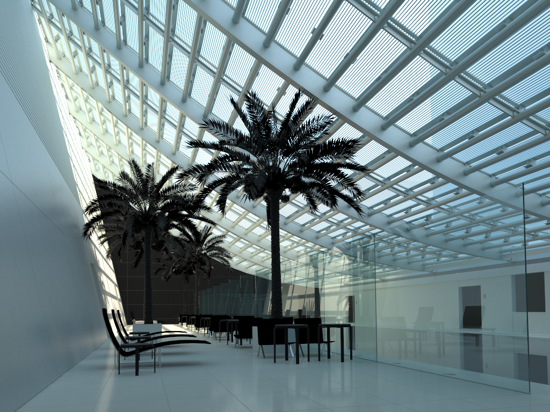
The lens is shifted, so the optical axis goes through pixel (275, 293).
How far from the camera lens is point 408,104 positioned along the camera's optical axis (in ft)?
38.3

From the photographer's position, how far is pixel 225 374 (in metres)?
7.88

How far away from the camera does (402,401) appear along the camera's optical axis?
541 cm

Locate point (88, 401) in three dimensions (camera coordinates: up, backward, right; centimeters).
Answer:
(-131, -563, -224)

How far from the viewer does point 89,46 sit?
772 inches

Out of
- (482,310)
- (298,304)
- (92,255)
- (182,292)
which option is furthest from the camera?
(182,292)

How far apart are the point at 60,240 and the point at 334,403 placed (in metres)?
9.07

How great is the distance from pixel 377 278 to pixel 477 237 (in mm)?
3013

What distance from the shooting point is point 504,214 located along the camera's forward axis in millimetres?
6194

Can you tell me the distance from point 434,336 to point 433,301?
0.57 m

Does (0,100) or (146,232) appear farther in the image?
(146,232)

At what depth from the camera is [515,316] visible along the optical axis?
601cm

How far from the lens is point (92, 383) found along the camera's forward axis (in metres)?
7.03

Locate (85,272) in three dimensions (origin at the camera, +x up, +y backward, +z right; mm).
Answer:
(681, -15727, -6377)

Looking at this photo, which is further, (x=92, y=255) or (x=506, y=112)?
(x=92, y=255)

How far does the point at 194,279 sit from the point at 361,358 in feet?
112

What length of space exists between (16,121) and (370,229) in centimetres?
1524

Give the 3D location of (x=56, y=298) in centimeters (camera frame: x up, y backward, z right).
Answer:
(-11, -923, -430)

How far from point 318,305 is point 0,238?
7.84 metres

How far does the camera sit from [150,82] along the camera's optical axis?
1732 centimetres

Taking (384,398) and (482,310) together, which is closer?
(384,398)

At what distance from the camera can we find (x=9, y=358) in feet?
17.5

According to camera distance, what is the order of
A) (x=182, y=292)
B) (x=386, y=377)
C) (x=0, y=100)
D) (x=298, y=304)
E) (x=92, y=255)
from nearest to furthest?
(x=386, y=377) → (x=0, y=100) → (x=298, y=304) → (x=92, y=255) → (x=182, y=292)
